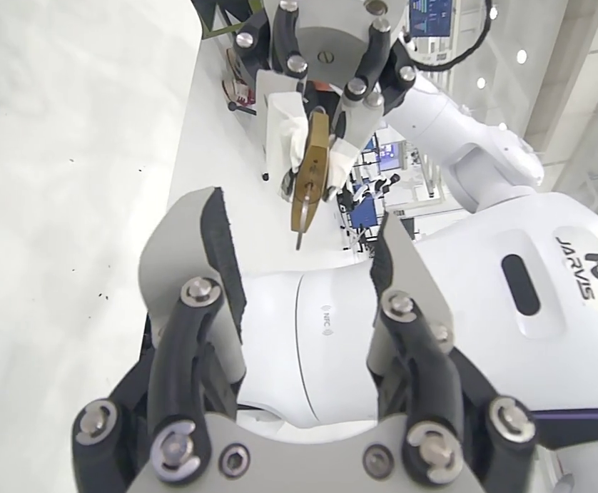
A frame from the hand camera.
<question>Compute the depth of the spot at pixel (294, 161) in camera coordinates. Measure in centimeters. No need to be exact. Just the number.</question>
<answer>13</answer>
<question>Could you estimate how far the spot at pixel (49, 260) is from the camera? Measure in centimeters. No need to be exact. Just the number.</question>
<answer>28</answer>
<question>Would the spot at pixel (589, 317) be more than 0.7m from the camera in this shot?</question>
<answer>No</answer>
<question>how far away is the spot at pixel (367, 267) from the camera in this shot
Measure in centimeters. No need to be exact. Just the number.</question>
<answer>48</answer>
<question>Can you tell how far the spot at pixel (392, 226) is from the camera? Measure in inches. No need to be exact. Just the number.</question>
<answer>5</answer>
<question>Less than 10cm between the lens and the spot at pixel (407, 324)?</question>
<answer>Yes</answer>
